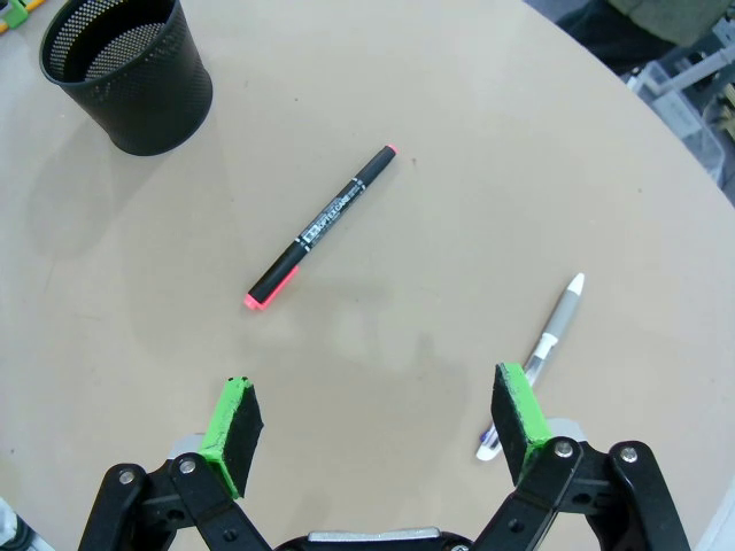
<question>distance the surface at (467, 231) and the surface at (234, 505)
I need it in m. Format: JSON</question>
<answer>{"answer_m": 0.223}</answer>
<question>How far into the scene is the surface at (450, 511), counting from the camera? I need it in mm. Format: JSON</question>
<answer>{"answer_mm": 245}</answer>
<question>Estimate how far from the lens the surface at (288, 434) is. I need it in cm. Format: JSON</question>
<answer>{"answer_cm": 23.7}</answer>
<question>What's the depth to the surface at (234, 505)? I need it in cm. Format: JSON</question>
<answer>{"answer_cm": 7.7}</answer>
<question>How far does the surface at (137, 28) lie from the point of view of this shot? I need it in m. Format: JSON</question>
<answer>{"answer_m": 0.199}</answer>
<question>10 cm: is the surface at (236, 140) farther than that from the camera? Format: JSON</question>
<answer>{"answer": true}</answer>
